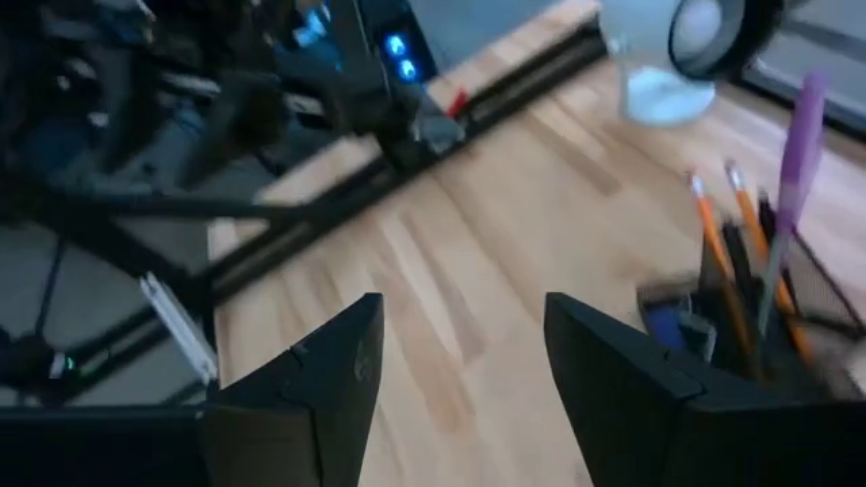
For a straight-on approach to the purple-tipped pen at column 801, row 129, shift the end effector 230 mm to the right and 25 mm up.
For the fingertips to be even with the purple-tipped pen at column 801, row 129, the arm must advance 195 mm.
